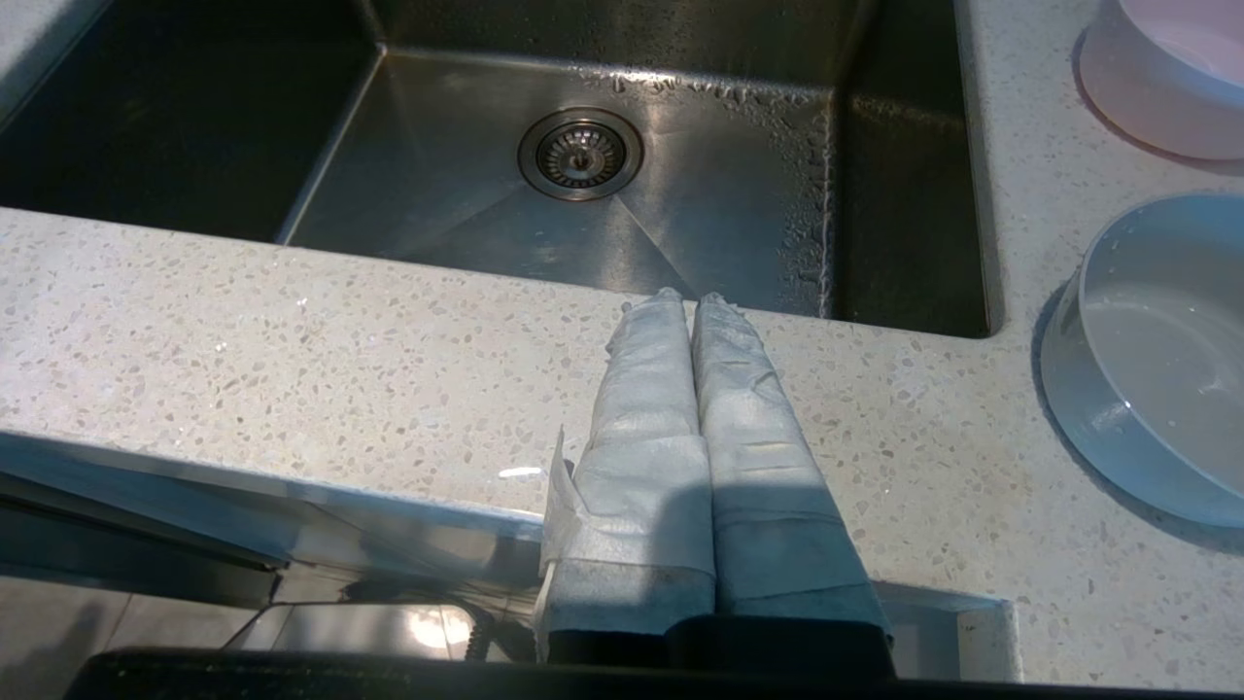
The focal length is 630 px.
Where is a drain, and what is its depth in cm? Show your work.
Pixel: (580, 149)
Endpoints: (518, 154), (641, 154)
Size in pixels = 641 − 518 = 123 px
True size ≈ 11.7 cm
Depth = focal length × true size ÷ size in pixels = 630 × 11.7 ÷ 123 = 59.9 cm
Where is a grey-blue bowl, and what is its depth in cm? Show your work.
Pixel: (1142, 343)
Endpoints: (1141, 206), (1141, 499)
Size in pixels = 499 − 206 = 293 px
True size ≈ 10.1 cm
Depth = focal length × true size ÷ size in pixels = 630 × 10.1 ÷ 293 = 21.7 cm
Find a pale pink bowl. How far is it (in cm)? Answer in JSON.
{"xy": [1172, 105], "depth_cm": 26.4}
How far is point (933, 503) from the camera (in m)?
0.211
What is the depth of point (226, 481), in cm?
23.9
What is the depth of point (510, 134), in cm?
60.7
